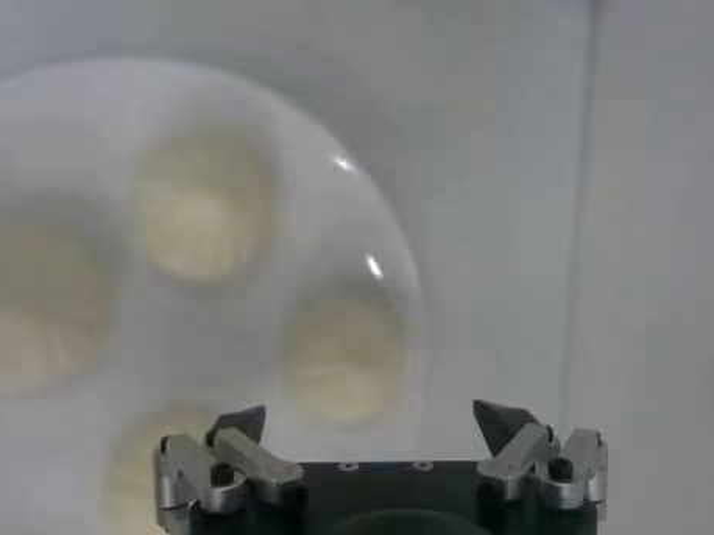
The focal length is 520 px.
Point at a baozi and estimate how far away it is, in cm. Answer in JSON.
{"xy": [345, 357], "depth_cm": 34.1}
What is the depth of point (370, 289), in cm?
34.3
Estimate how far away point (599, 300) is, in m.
0.45
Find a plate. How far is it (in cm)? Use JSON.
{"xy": [81, 108], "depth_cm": 25.4}
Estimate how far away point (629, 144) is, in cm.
44.3
